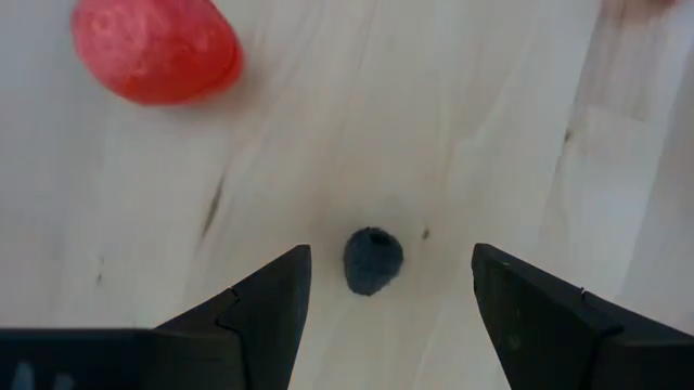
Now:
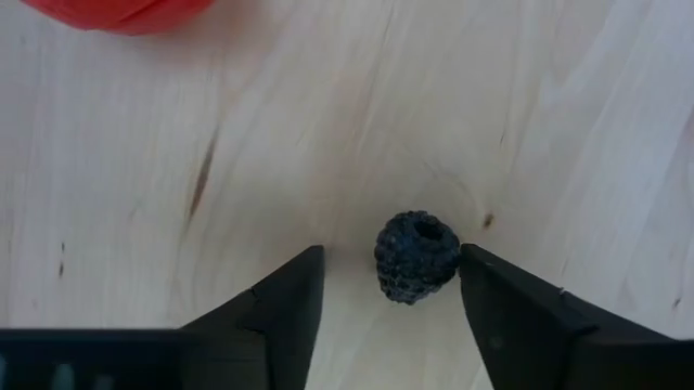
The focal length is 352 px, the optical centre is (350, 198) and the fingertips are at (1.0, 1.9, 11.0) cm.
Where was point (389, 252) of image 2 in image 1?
[350, 255]
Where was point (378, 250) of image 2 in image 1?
[344, 255]
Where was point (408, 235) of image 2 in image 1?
[364, 243]
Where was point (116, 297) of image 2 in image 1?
[140, 300]
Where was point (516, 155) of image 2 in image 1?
[442, 186]
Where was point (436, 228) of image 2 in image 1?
[386, 238]
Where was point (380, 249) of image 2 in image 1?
[345, 254]
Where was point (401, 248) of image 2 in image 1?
[359, 252]
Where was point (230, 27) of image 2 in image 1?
[240, 96]
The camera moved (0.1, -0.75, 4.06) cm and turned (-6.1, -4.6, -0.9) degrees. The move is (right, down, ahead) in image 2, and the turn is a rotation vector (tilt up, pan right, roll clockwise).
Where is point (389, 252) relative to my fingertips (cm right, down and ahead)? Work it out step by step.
Match in image 1: (350, 255)
Lens distortion: small
Without the rotation = (350, 255) rotated by (6.1, 4.6, 0.9) degrees = (378, 217)
Parallax in y = 217 - 252 = -35 px
Pixels from centre = 217 - 198 = 19 px
Depth = (focal length · move down - pixels from centre · move ahead) / parallax = (352 · (-0.75) - 19 · 4.06) / (-35) = (-264 - 77.14) / (-35) = -341.14 / (-35) = 9.7 cm
Right of the camera = (x - centre x) · depth / focal length = (389 - 350) · 9.7 / 352 = 1.1 cm
Down from the camera = (y - centre y) · depth / focal length = (252 - 198) · 9.7 / 352 = 1.5 cm
Offset = (right, down, depth) - fingertips = (1.1, 1.5, 9.7) - (1.0, 1.9, 11.0) = (0.1, -0.4, -1.3) cm
If I closed now, would that point be between the fingertips? yes
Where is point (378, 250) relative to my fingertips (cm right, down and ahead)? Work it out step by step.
Match in image 1: (344, 255)
Lens distortion: small
Without the rotation = (344, 255) rotated by (6.1, 4.6, 0.9) degrees = (372, 217)
Parallax in y = 217 - 250 = -33 px
Pixels from centre = 217 - 198 = 19 px
Depth = (focal length · move down - pixels from centre · move ahead) / parallax = (352 · (-0.75) - 19 · 4.06) / (-33) = (-264 - 77.14) / (-33) = -341.14 / (-33) = 10.3 cm
Right of the camera = (x - centre x) · depth / focal length = (378 - 350) · 10.3 / 352 = 0.8 cm
Down from the camera = (y - centre y) · depth / focal length = (250 - 198) · 10.3 / 352 = 1.5 cm
Offset = (right, down, depth) - fingertips = (0.8, 1.5, 10.3) - (1.0, 1.9, 11.0) = (-0.2, -0.4, -0.7) cm
If I closed now, would that point be between the fingertips? yes
